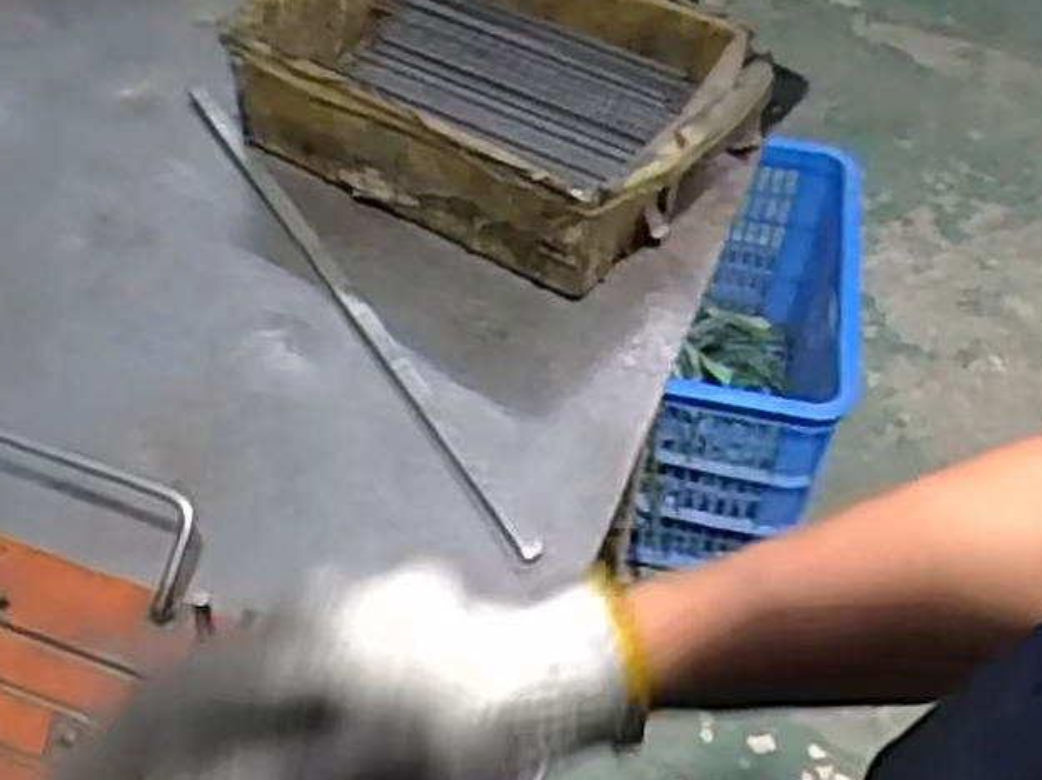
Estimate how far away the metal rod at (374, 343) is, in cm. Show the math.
Endpoints: (192, 87), (535, 560)
True size ≈ 29.3 cm
Apparent size = √((535 − 192)² + (560 − 87)²) = 584 px
Focal length ≈ 1210 px
Depth = focal length × true size ÷ apparent size = 1210 × 29.3 ÷ 584 = 60.7 cm
